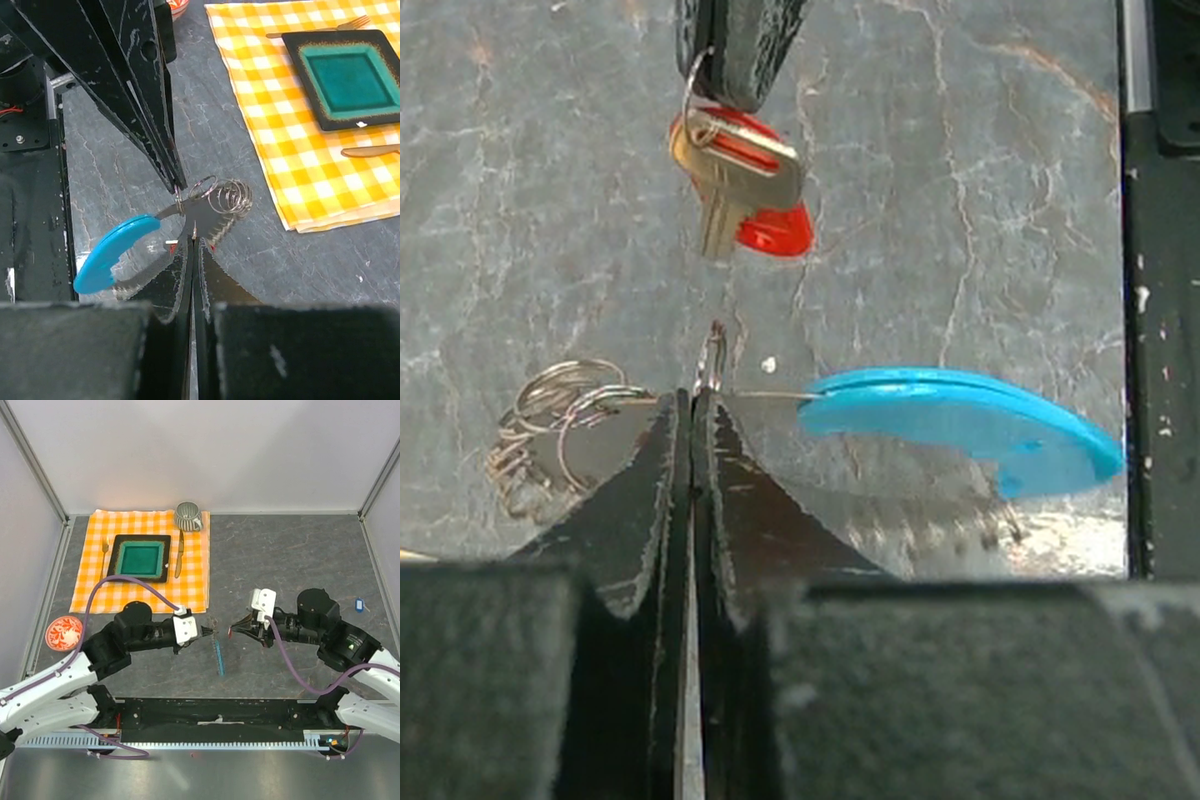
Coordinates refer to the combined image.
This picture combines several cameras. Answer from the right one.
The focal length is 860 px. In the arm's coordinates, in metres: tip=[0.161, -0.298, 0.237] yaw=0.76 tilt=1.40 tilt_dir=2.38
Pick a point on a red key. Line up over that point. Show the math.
Red key: at (740, 178)
Where the gripper would land: (861, 615)
Gap right in the picture: about 0.013 m (measured parallel to the ground, though from here the point appears left of the landing spot)
Gap up in the picture: about 0.033 m
Picture right, in the arm's axes = (cos(yaw), sin(yaw)) = (cos(0.76), sin(0.76)) = (0.725, 0.689)
Picture up, in the arm's axes = (-sin(yaw), cos(yaw)) = (-0.689, 0.725)
Move = gap right * picture right + gap up * picture up = 0.013 * (0.725, 0.689) + 0.033 * (-0.689, 0.725) = (-0.013, 0.033) m
Goal = tip + move = (0.161, -0.298) + (-0.013, 0.033) = (0.148, -0.265) m
Length of the move = sqrt((-0.013)^2 + 0.033^2) = 0.035 m
Already lined up (within 0.02 m)? 0.035 >= 0.02, so no
